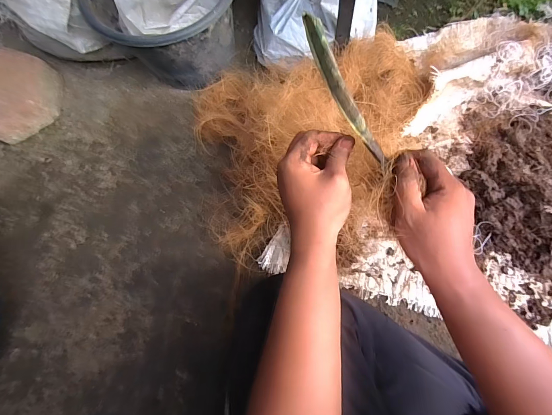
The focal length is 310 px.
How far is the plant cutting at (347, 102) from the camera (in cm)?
30.2
